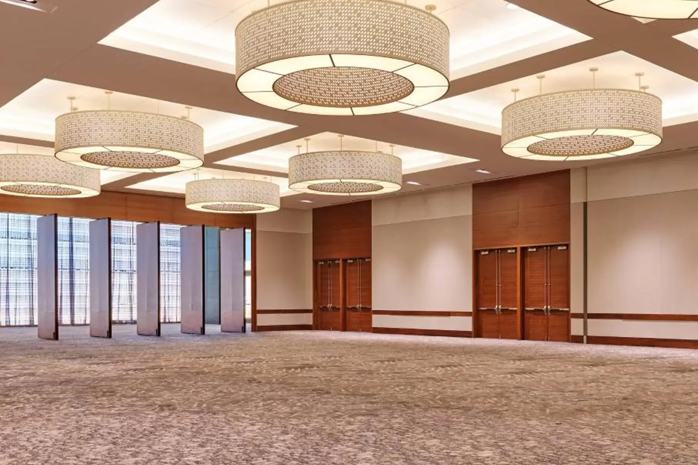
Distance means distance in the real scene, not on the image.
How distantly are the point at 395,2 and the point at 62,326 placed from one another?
73.2 feet

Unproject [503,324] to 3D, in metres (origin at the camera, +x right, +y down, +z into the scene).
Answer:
(4.11, 2.45, 19.10)

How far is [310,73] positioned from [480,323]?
12.7 meters

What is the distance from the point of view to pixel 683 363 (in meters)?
11.3

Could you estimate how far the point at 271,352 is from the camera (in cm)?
1379

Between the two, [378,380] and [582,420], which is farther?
[378,380]

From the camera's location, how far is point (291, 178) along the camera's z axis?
14.9 meters

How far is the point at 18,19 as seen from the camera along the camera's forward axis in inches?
339

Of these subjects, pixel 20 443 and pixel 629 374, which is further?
pixel 629 374

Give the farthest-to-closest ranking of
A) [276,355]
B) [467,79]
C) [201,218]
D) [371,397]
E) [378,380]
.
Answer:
[201,218]
[276,355]
[467,79]
[378,380]
[371,397]

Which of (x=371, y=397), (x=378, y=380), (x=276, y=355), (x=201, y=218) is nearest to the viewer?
(x=371, y=397)

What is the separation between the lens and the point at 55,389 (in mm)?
8286

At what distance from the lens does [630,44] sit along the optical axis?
9416 mm

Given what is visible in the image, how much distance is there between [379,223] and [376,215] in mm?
298

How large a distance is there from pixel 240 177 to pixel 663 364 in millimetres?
11791

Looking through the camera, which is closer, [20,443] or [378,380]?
[20,443]

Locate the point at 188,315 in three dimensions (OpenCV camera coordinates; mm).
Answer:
(-4930, 2587, 22731)

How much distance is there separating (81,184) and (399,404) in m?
10.6

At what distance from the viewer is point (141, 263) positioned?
22.3m

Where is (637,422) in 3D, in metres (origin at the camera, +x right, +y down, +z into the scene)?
(2.40, 1.58, 5.91)

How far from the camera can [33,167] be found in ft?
47.9

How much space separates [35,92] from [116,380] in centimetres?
627

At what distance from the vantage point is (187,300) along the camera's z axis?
22927 millimetres
